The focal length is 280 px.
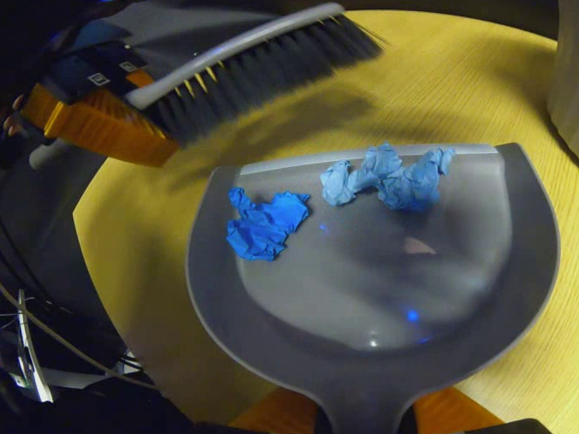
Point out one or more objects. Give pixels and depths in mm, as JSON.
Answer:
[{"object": "dustpan", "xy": [367, 276], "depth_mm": 146}]

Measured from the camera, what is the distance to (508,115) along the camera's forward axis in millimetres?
155

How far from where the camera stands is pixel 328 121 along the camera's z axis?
0.756ft

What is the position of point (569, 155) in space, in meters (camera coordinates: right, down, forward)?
(0.198, -0.064, 0.118)

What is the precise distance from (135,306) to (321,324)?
0.742ft

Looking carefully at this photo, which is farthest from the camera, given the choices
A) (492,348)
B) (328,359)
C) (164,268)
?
(164,268)

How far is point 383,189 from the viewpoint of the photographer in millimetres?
157

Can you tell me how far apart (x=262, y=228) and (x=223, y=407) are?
6.53 inches

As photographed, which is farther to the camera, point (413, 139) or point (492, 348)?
point (413, 139)

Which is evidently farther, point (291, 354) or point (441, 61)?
point (441, 61)

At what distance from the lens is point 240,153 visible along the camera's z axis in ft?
0.862

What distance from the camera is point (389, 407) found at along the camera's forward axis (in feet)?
0.256

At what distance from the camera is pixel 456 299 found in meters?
0.119

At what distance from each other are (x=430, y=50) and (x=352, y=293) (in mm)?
312

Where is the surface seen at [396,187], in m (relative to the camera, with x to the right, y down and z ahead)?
(0.062, -0.021, 0.152)

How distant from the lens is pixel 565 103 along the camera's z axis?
100mm

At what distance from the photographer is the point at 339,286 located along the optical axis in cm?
15.0

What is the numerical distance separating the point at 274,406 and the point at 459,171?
0.585 ft
